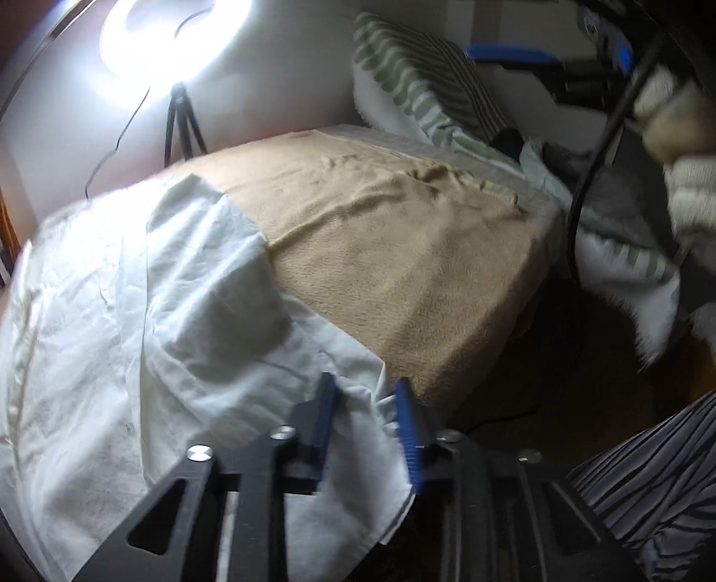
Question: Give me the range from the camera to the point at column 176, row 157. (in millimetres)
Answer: around 426mm

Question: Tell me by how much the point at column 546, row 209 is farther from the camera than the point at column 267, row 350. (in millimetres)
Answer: around 209mm

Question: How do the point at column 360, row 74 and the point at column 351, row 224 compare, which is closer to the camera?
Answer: the point at column 351, row 224

